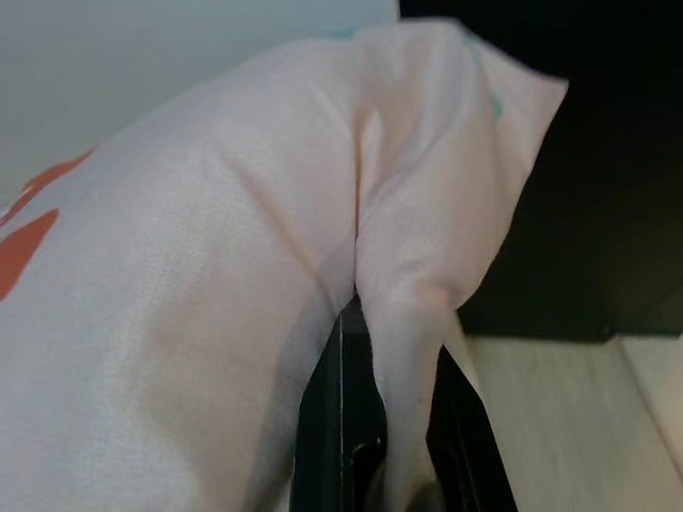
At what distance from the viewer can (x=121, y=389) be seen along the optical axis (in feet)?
0.232

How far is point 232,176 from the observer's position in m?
0.101

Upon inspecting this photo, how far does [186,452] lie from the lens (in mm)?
68

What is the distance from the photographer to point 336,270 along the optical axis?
10.0cm

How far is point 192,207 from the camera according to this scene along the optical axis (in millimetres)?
96

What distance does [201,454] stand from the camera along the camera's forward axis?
0.226 feet

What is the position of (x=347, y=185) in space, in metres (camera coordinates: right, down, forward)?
(0.001, -0.016, 0.108)

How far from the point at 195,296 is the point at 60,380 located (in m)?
0.026

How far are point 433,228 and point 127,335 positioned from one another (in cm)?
6.4

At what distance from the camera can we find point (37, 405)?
0.072 m

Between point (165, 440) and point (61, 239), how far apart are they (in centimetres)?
6.0

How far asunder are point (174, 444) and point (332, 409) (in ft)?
0.084

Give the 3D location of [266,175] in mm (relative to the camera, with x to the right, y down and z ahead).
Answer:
(-18, -18, 103)

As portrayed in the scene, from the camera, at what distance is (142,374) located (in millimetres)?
72

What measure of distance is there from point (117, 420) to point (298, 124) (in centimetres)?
7.9

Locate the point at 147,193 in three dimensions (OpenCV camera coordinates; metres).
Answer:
(-0.044, -0.013, 0.099)

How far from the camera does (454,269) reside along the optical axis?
0.294 feet

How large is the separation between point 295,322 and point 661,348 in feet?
3.266
